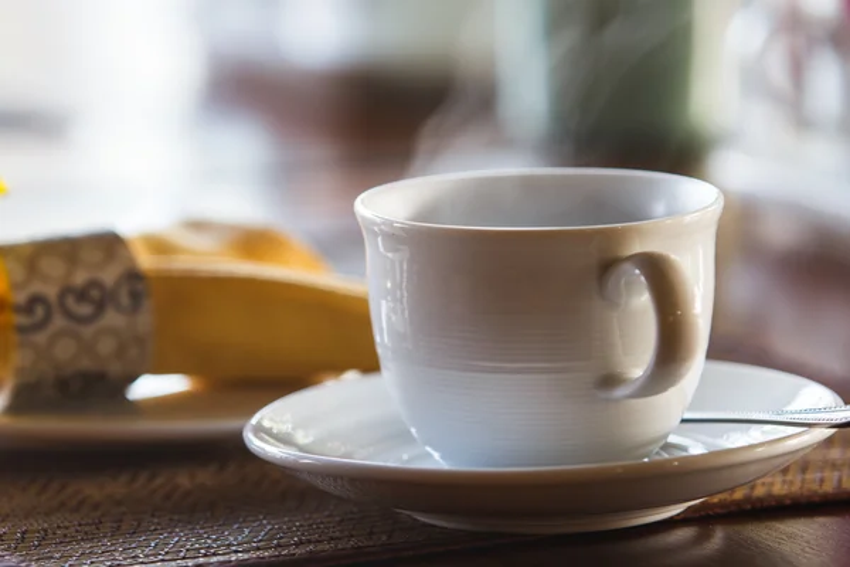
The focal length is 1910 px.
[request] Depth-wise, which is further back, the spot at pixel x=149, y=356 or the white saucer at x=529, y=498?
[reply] The spot at pixel x=149, y=356
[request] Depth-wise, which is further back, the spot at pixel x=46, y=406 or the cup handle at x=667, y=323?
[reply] The spot at pixel x=46, y=406
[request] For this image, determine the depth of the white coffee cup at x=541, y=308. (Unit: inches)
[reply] 18.0 inches
